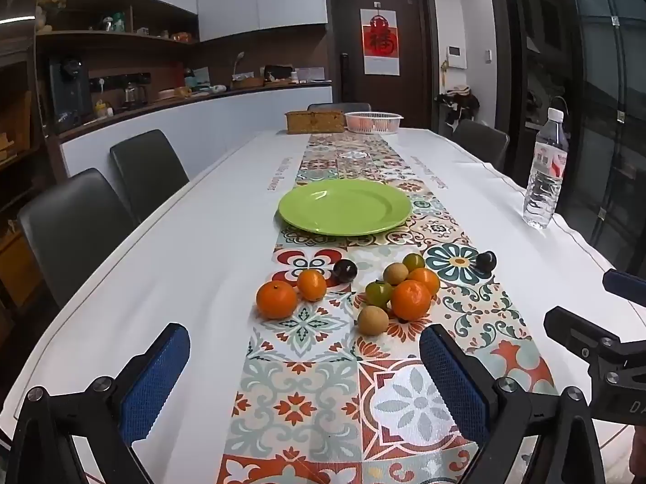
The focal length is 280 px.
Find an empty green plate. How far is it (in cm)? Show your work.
Location: (345, 205)
Endpoints: (277, 207), (412, 207)
Apparent span = 412 - 277 = 135 px
Actual span: about 21.8 cm
Distance = focal length * actual span / apparent span = 280 * 21.8 / 135 = 45.2 cm
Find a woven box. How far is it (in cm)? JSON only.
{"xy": [314, 121], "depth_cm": 114.3}
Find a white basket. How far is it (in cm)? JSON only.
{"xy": [373, 121], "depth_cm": 109.8}
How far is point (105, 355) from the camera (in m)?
0.228
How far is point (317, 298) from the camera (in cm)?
28.5
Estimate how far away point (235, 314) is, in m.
0.284
